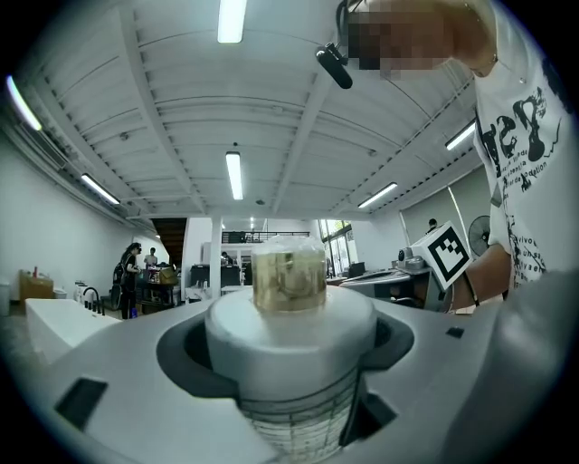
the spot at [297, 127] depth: 1.7 m
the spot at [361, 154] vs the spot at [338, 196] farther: The spot at [338, 196]
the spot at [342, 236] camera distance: 8.0 m
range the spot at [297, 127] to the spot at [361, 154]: 1.4 m
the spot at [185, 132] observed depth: 1.5 m
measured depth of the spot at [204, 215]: 3.6 m
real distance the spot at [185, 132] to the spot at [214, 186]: 1.5 m
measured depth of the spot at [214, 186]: 2.9 m
